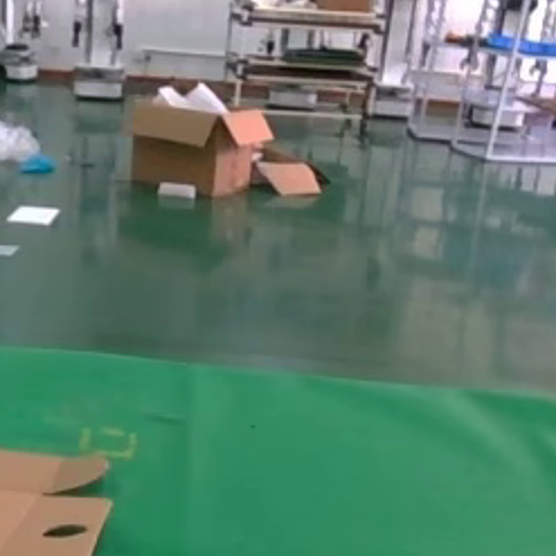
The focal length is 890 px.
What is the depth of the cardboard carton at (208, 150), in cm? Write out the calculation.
True size ≈ 56.7 cm
Opposite edges: (133, 144), (250, 154)
Apparent size = √((250 − 133)² + (154 − 144)²) = 117 px
Distance from the camera = focal length × true size / apparent size = 890 × 56.7 / 117 = 431.3 cm
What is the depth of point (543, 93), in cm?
579.8
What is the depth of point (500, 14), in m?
5.527
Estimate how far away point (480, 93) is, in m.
5.804
